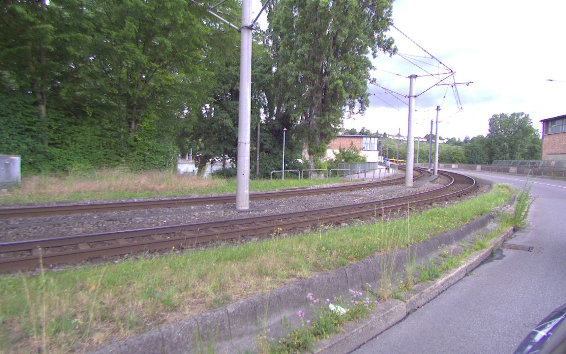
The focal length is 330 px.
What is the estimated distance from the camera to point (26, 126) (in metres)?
13.5

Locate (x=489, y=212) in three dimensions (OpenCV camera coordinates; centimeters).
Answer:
(529, 87, 846)

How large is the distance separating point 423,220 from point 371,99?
21932 mm

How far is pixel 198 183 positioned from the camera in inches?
595

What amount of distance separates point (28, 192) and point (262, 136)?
18.0m

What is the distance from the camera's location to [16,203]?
9.66m

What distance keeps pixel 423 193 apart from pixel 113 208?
14.0 metres

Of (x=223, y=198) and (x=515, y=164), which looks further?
(x=515, y=164)

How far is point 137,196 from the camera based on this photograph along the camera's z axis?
39.2 ft

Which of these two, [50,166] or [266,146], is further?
[266,146]

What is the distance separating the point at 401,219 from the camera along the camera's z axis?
7619 mm

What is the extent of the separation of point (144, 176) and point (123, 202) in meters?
4.85

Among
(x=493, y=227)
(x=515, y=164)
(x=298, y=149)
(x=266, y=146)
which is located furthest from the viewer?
(x=515, y=164)

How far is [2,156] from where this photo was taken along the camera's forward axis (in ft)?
38.3

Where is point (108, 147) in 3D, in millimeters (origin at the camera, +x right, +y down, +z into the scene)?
(-9518, -1527, 17786)

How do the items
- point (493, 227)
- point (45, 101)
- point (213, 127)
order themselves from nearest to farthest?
point (493, 227)
point (45, 101)
point (213, 127)

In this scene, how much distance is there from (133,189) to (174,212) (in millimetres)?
5313

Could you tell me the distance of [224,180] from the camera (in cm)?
1647

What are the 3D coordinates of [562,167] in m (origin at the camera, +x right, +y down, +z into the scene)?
(31.87, -1.11, 37.57)

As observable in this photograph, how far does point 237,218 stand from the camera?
8220mm

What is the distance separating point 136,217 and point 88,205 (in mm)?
3122

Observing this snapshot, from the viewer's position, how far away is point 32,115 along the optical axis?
1379 centimetres
